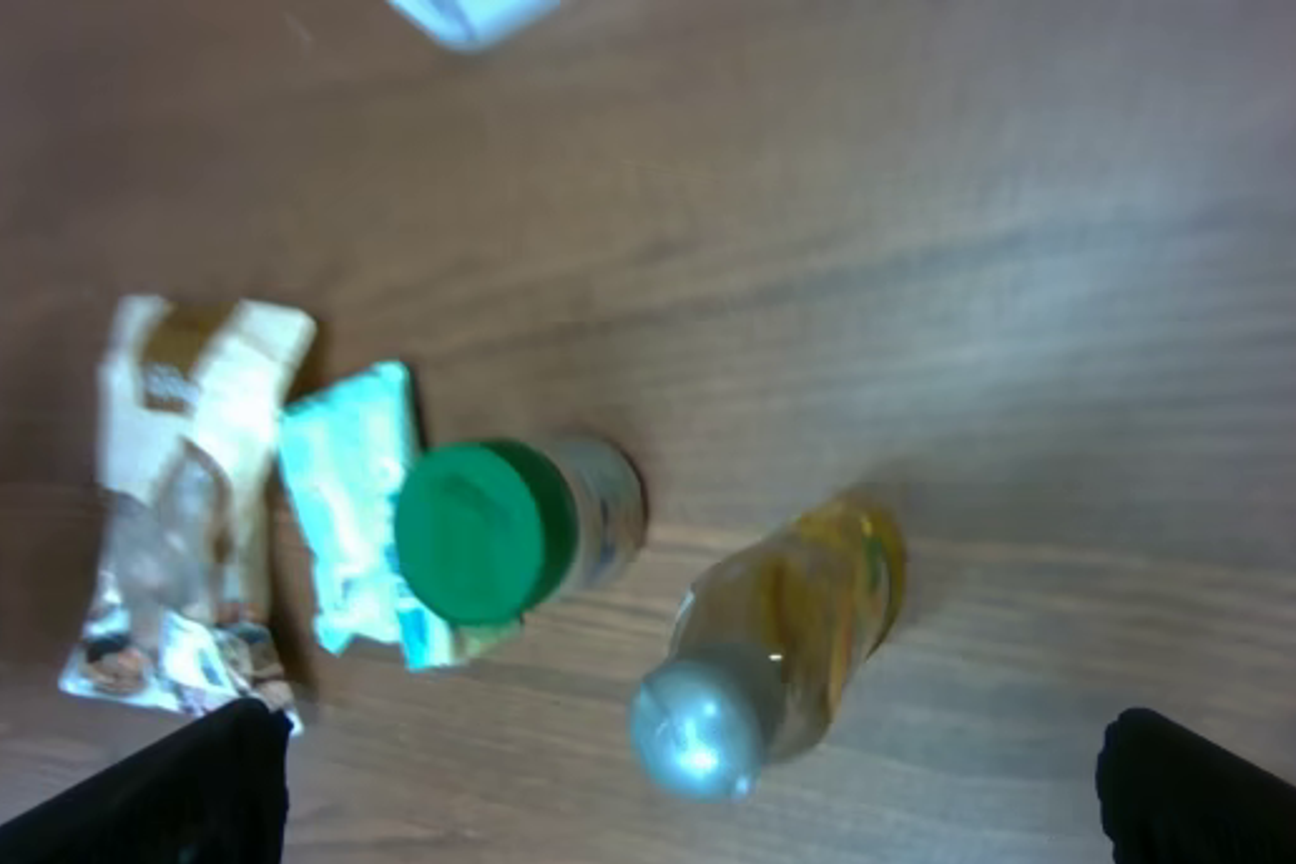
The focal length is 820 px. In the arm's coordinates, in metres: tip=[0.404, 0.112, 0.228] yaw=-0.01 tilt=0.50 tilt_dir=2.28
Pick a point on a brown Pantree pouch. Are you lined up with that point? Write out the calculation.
Brown Pantree pouch: pixel (177, 654)
Spot straight below the gripper: (919, 508)
Error right in the picture ~ -0.363 m
Error up in the picture ~ -0.091 m
Picture right, in the arm's axes = (cos(yaw), sin(yaw)) = (cos(-0.01), sin(-0.01)) = (1.000, -0.010)
Picture up, in the arm's axes = (-sin(yaw), cos(yaw)) = (0.010, 1.000)
Move = error right * picture right + error up * picture up = -0.363 * (1.000, -0.010) + (-0.091) * (0.010, 1.000) = (-0.364, -0.087) m
Target = tip + move = (0.404, 0.112) + (-0.364, -0.087) = (0.040, 0.025) m
Distance to move = sqrt((-0.364)**2 + (-0.087)**2) = 0.374 m
Lined up (within 0.02 m)? 0.374 >= 0.02, so no
